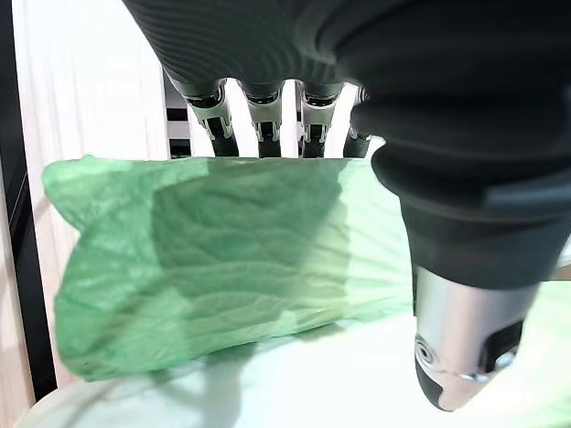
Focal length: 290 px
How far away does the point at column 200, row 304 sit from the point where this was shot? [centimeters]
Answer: Roughly 10.8 centimeters from the viewpoint.
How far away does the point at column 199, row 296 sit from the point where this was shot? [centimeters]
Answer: Roughly 10.8 centimeters from the viewpoint.
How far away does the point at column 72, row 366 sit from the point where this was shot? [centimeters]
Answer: Roughly 9.4 centimeters from the viewpoint.
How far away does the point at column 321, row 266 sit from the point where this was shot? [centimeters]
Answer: Roughly 11.9 centimeters from the viewpoint.
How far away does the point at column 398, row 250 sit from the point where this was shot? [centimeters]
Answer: Roughly 12.4 centimeters from the viewpoint.
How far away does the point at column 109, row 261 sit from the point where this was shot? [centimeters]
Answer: Roughly 10.2 centimeters from the viewpoint.
